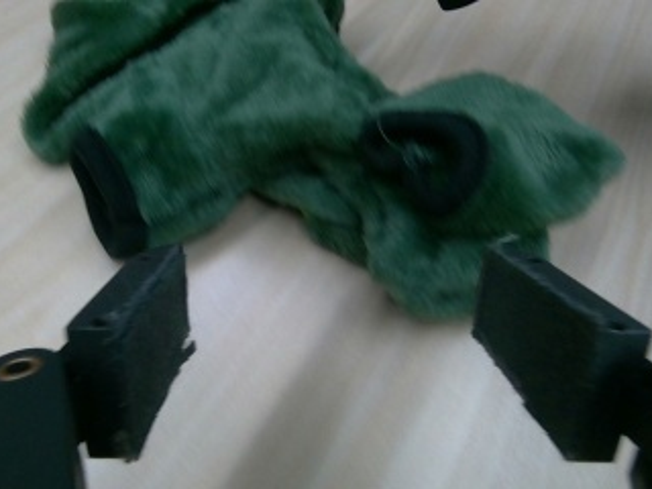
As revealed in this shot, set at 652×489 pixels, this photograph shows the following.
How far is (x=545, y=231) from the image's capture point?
14.8cm

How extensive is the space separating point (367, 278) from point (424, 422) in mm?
57

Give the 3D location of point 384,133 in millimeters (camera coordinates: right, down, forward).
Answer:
(20, -39, 158)

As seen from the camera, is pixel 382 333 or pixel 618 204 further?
pixel 618 204

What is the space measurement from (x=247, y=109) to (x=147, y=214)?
0.055m

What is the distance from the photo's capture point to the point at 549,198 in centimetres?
14.4

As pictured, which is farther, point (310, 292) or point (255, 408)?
point (310, 292)

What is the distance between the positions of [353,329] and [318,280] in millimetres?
24

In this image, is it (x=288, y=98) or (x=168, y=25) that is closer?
(x=288, y=98)

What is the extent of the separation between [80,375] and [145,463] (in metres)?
0.091

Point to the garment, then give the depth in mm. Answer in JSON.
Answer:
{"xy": [269, 113], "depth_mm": 166}

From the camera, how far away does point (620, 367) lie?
0.070 metres

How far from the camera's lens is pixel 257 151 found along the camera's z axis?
0.172 m

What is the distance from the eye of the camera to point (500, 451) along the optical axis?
15.3cm

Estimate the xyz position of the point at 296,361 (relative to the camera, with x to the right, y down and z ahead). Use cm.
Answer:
(-1.1, 4.3, 16.0)

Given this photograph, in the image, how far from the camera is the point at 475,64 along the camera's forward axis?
0.263 meters

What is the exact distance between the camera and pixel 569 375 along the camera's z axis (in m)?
0.074

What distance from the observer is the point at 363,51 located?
0.845ft
